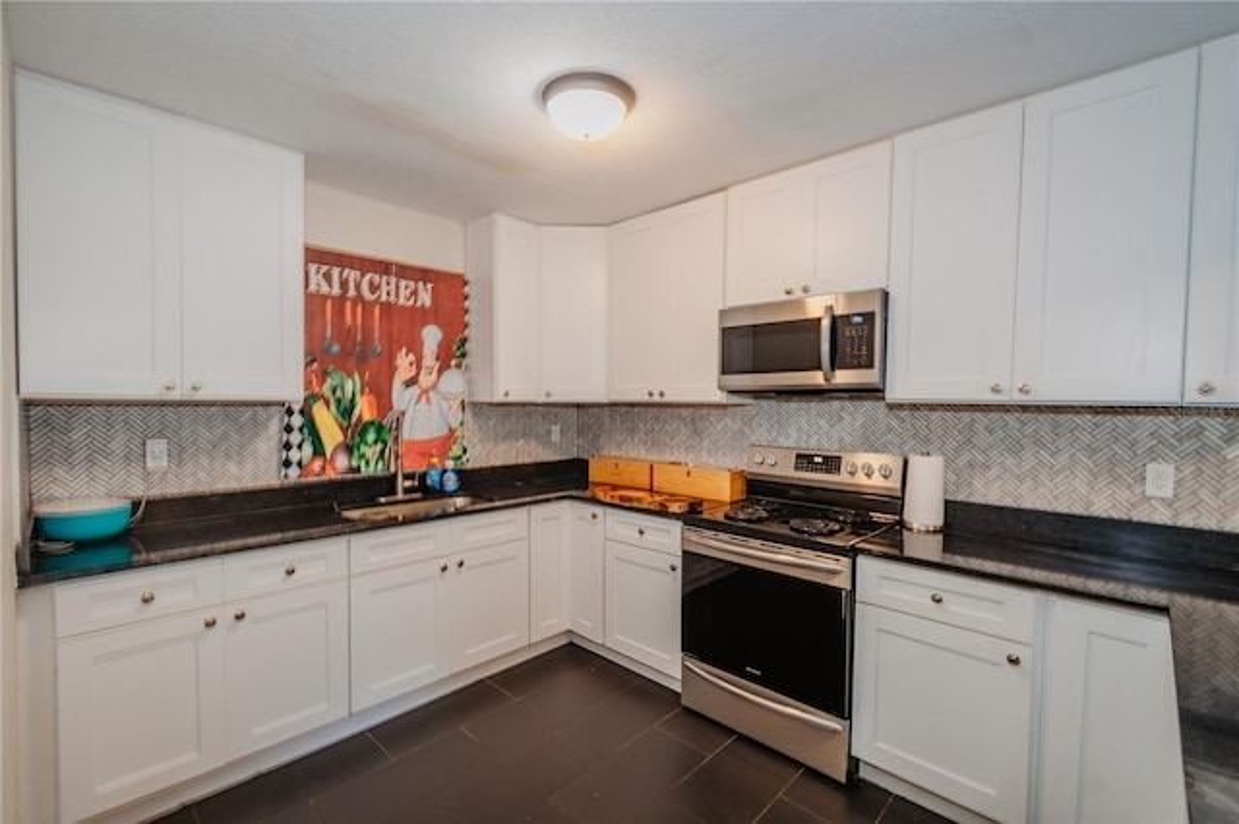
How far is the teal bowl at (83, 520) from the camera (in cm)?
186.0
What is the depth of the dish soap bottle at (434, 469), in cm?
297.8
